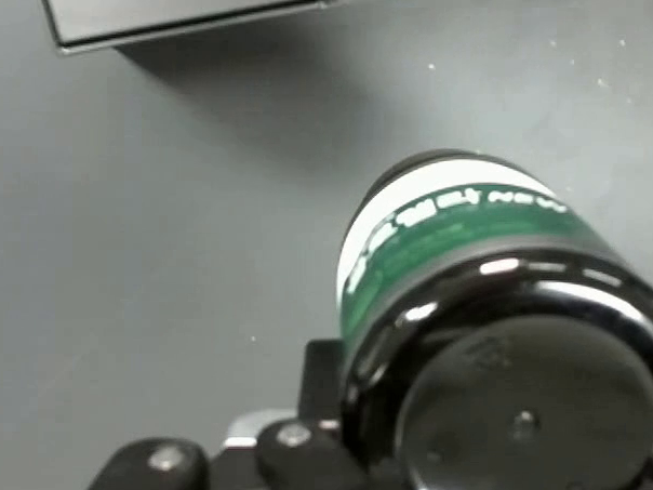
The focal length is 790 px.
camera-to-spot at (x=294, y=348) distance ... 384 millimetres.
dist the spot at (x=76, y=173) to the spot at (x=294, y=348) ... 128 millimetres.
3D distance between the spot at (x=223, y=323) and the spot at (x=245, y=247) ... 40 millimetres.
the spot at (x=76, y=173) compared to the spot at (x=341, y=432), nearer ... The spot at (x=341, y=432).
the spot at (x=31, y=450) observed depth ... 399 millimetres.
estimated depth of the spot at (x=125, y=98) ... 351 millimetres.
